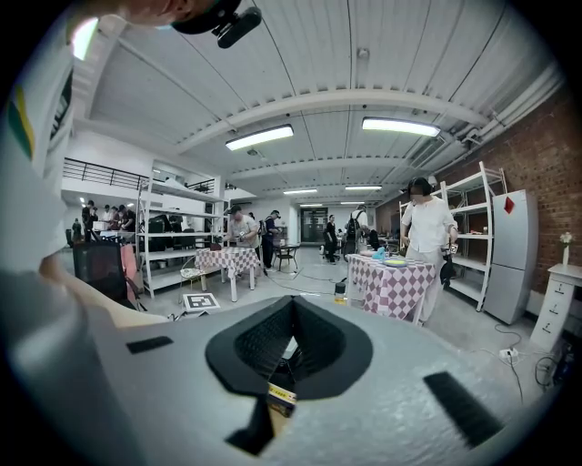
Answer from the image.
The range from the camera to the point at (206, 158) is 2.90 metres.
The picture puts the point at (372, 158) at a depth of 2.87 metres.
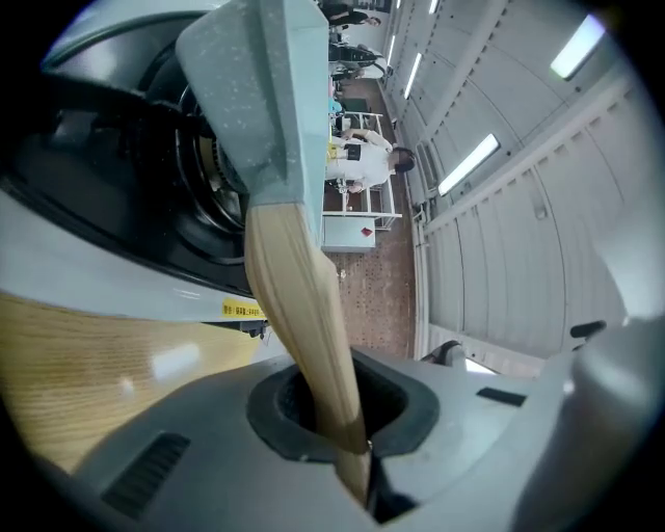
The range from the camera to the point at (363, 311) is 2.72 metres.
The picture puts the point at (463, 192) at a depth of 1.90 metres.
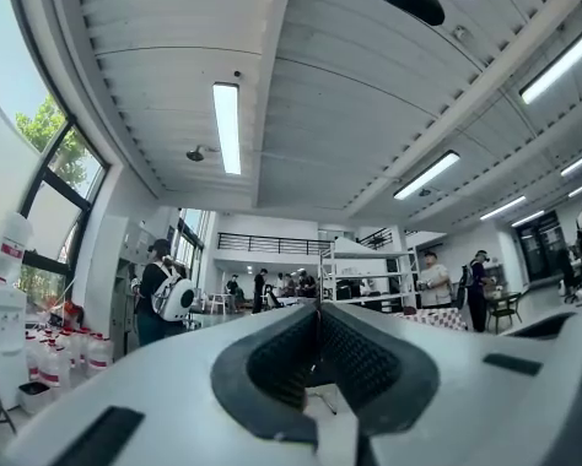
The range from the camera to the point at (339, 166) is 2.50 metres.
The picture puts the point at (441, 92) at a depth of 1.16 metres.
